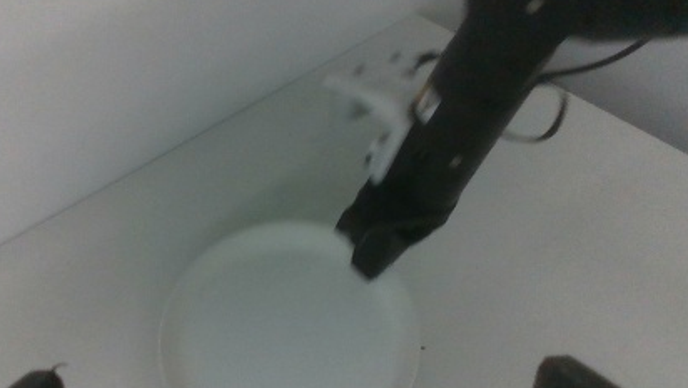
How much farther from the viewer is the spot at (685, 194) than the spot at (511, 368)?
132 mm.

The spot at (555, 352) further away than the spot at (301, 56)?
No.

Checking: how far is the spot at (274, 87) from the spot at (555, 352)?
423 mm.

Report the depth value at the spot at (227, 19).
748 mm.

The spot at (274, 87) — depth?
853 mm.

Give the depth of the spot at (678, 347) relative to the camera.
614 mm.

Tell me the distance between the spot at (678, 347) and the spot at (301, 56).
482 mm.

